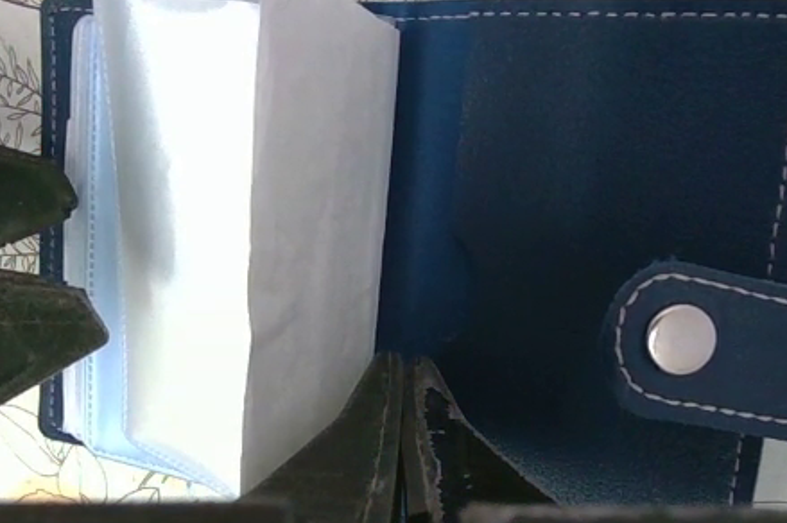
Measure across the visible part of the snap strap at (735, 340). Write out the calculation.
Physical span ≈ 2.1 cm
Endpoints: (721, 428), (746, 278)
Apparent span = √((746 − 721)² + (428 − 278)²) = 152 px
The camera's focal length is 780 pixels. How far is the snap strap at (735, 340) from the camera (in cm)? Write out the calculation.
Depth = focal length × physical span ÷ apparent span = 780 × 2.1 ÷ 152 = 10.8 cm
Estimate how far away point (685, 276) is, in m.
0.10
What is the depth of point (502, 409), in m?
0.15
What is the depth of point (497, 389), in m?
0.15
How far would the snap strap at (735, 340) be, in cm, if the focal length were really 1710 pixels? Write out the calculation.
Depth = focal length × physical span ÷ apparent span = 1710 × 2.1 ÷ 152 = 23.6 cm
